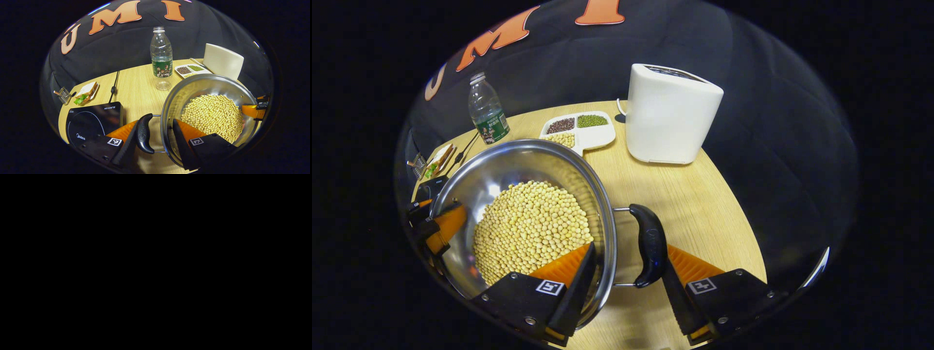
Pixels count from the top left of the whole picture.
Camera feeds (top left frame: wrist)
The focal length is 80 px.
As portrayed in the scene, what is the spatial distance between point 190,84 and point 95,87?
16.22 inches

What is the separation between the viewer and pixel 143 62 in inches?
20.94

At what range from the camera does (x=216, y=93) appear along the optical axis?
0.607 feet

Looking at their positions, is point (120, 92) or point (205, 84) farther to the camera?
point (120, 92)

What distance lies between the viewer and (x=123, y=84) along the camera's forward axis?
13.22 inches

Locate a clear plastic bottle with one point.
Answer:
(162, 60)

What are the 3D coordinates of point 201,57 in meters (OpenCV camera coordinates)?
(0.397, -0.291, 0.527)

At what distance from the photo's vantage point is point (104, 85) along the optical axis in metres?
0.353

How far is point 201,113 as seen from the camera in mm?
159

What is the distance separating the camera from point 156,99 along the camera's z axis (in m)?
0.238

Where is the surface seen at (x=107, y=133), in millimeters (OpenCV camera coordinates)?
(-93, 103, 105)

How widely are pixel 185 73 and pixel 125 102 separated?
267mm

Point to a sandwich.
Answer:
[85, 91]

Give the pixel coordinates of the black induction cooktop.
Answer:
(92, 121)

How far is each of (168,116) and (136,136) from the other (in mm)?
67

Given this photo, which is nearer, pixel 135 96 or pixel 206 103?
pixel 206 103

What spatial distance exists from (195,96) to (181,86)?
78 millimetres

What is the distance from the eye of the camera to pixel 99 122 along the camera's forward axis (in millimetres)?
126

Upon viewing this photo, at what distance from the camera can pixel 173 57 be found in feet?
1.679

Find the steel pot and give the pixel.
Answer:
(200, 88)

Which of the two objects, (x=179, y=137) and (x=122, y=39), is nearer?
(x=179, y=137)
